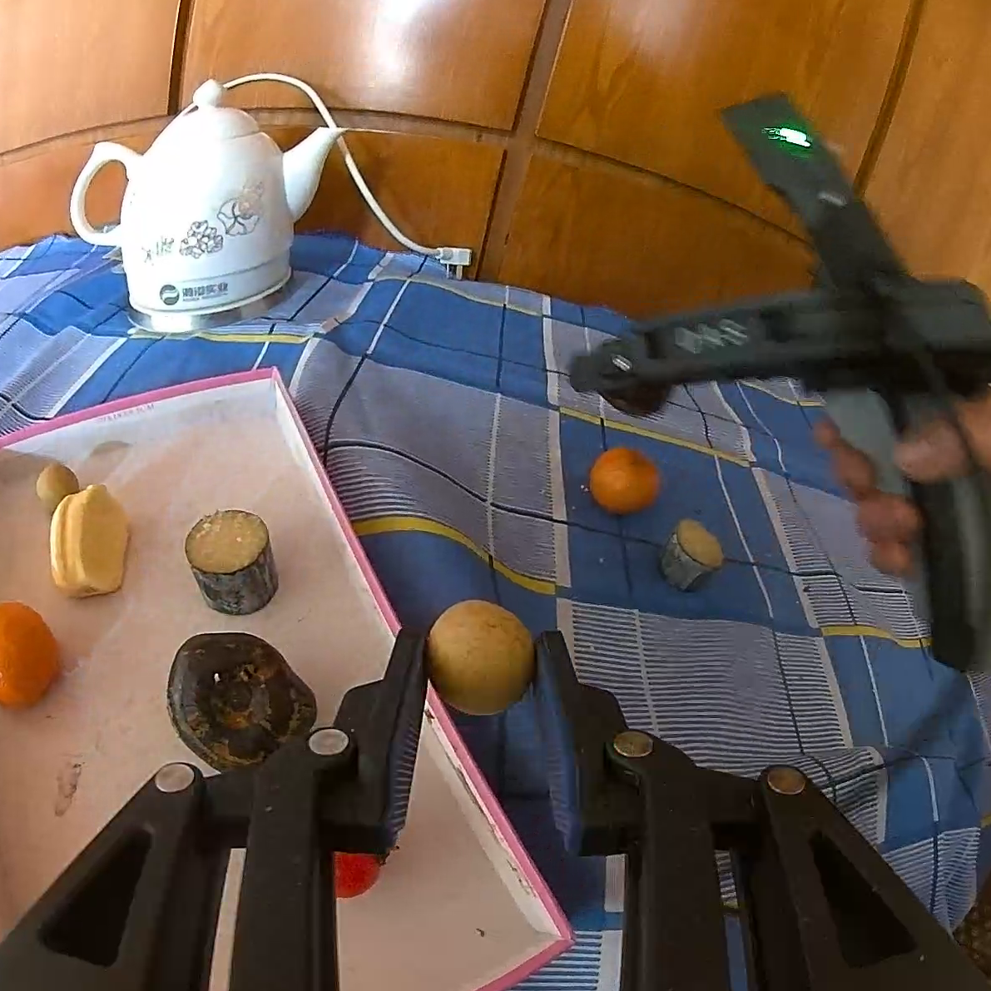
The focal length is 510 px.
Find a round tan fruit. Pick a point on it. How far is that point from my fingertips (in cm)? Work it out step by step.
Where the fingertips would meet: at (475, 643), depth ≈ 13.1 cm
Round tan fruit: at (478, 649), depth ≈ 10.8 cm
Forward = object depth − fingertip depth = 10.8 − 13.1 = -2.3 cm
Right of the fingertips ≈ 0.1 cm
Down from the fingertips ≈ -0.5 cm
Straight-line distance = √(forward² + right² + down²) = √((-2.3)² + 0.1² + (-0.5)²) = 2.4 cm
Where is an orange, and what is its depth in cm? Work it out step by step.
Pixel: (621, 480)
Edges: (592, 465), (655, 497)
Apparent span = √((655 − 592)² + (497 − 465)²) = 71 px
Real span ≈ 4.0 cm
Distance = focal length × real span / apparent span = 510 × 4.0 / 71 = 28.7 cm
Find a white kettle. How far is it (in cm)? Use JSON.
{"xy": [215, 198], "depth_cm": 27.7}
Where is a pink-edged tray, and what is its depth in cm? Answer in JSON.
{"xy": [460, 915], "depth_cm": 12.9}
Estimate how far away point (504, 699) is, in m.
0.109
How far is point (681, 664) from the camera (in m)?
0.224
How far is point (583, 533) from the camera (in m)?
0.272
